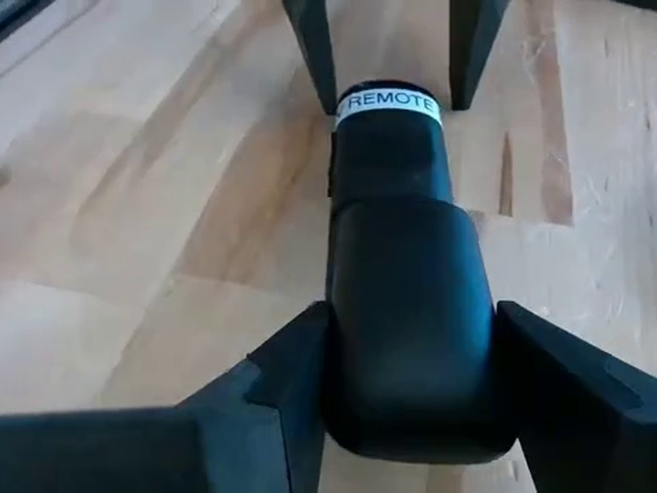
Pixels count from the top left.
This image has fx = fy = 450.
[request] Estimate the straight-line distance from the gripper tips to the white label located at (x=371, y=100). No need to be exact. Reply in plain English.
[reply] 9 cm.
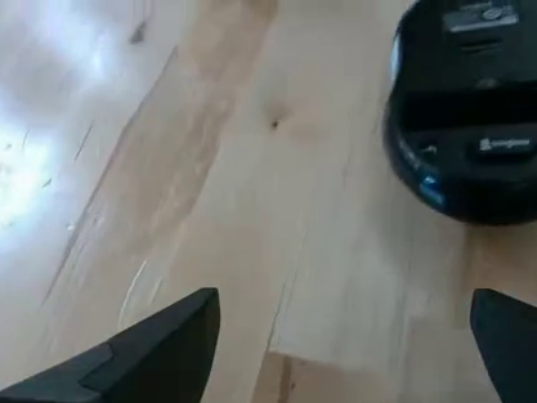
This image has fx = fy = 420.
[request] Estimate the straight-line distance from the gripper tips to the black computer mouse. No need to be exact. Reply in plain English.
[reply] 7 cm.
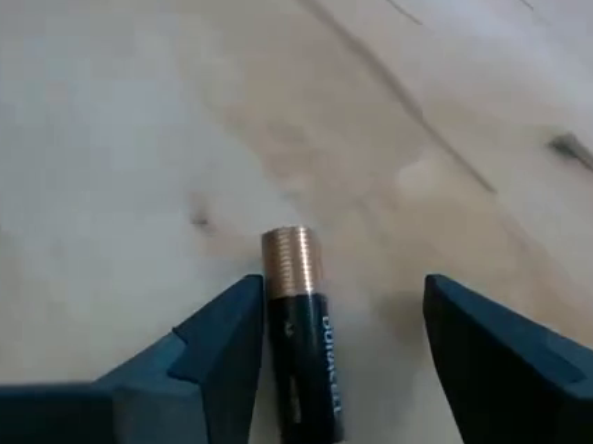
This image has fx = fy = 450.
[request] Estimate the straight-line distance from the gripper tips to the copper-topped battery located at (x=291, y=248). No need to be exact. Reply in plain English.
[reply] 2 cm.
